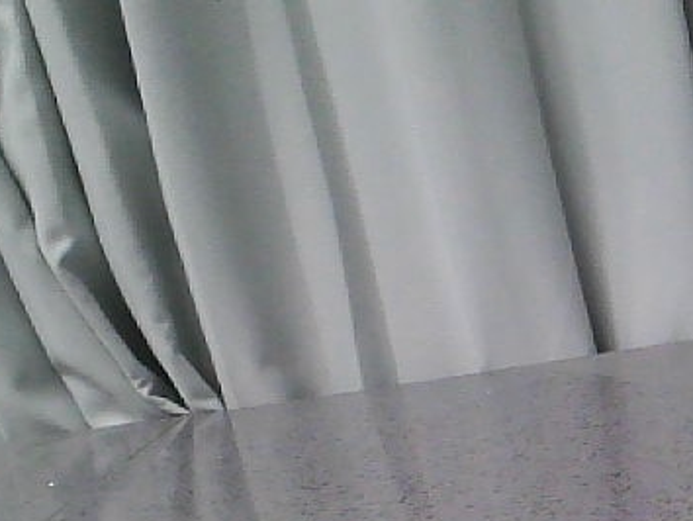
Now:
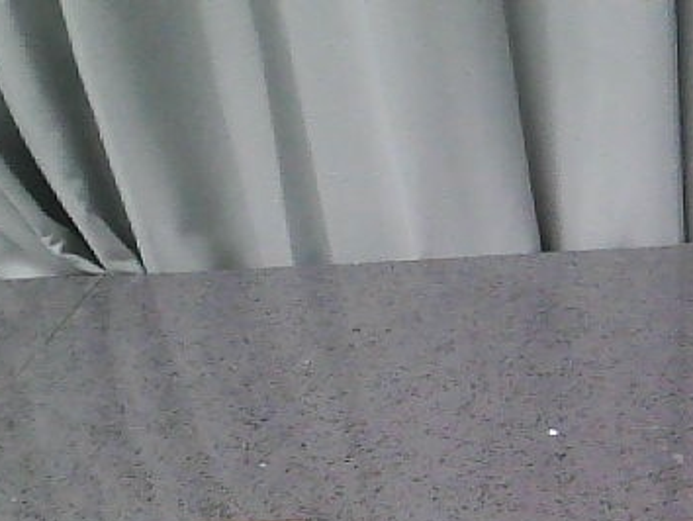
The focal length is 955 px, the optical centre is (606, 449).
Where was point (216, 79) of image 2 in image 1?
[292, 223]
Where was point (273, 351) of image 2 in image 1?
[337, 441]
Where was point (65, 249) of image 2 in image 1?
[153, 392]
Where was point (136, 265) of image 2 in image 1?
[217, 402]
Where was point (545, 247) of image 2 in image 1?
[601, 349]
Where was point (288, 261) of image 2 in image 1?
[358, 385]
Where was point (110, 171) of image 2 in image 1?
[196, 314]
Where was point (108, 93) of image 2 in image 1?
[195, 238]
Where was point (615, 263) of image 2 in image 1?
[669, 352]
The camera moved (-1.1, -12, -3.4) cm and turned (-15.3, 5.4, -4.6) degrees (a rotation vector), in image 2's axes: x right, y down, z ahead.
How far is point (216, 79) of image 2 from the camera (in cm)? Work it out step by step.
In image 1: (292, 223)
Lens distortion: small
Without the rotation = (292, 223) rotated by (15.3, -5.4, 4.6) degrees = (179, -121)
Shift in y = -121 - 79 = -200 px
Pixels from centre = -121 - 449 = -570 px
Depth = (focal length * move down - pixels from centre * move ahead) / shift = (955 * (-12) - (-570) * (-3.4)) / (-200) = (-11460 - 1938) / (-200) = -13398 / (-200) = 67.0 cm
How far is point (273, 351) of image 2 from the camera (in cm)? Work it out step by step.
In image 1: (337, 441)
Lens distortion: small
Without the rotation = (337, 441) rotated by (15.3, -5.4, 4.6) degrees = (235, 147)
Shift in y = 147 - 351 = -204 px
Pixels from centre = 147 - 449 = -302 px
Depth = (focal length * move down - pixels from centre * move ahead) / shift = (955 * (-12) - (-302) * (-3.4)) / (-204) = (-11460 - 1026.8) / (-204) = -12486.8 / (-204) = 61.2 cm
